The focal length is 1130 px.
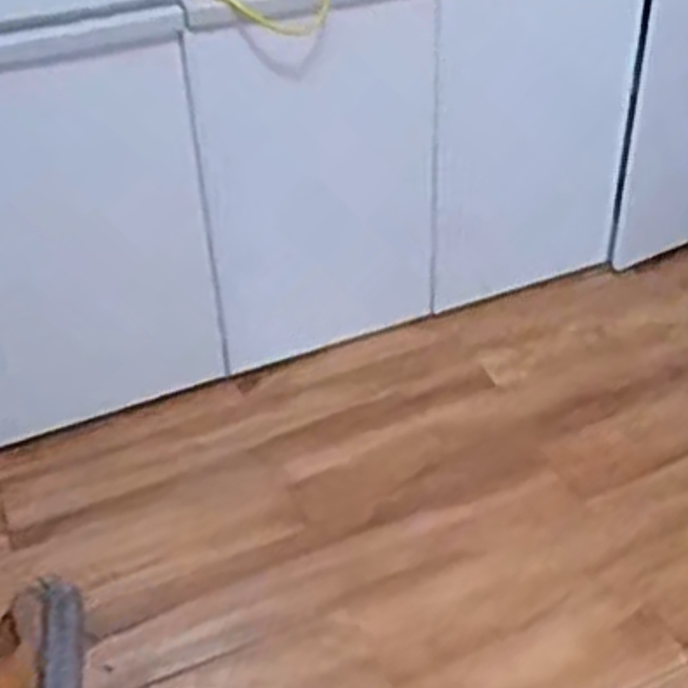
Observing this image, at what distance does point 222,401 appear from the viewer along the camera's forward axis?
6.349 ft

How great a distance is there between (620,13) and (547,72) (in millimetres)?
152

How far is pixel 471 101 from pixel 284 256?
394 mm

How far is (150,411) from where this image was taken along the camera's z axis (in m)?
1.922

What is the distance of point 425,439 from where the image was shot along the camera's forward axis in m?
1.873

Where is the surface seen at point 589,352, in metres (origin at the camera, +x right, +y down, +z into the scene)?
(0.443, 0.015, 1.988)

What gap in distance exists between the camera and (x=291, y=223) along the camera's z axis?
6.023ft

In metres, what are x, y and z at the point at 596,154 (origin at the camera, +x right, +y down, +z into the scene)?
(0.452, -0.340, 1.965)

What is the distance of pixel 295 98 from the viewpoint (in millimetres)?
1680

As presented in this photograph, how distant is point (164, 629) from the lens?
1632 mm

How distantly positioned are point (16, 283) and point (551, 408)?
86.9cm

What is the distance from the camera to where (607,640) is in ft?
5.150

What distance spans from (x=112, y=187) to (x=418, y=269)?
550mm

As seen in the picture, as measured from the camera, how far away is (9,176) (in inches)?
62.96

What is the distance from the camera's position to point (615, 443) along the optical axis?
6.044 feet

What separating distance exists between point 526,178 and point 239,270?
520mm

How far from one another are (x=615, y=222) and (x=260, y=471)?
0.821 meters

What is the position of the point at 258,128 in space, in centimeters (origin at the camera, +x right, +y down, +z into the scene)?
(-12.2, -32.1, 169.6)
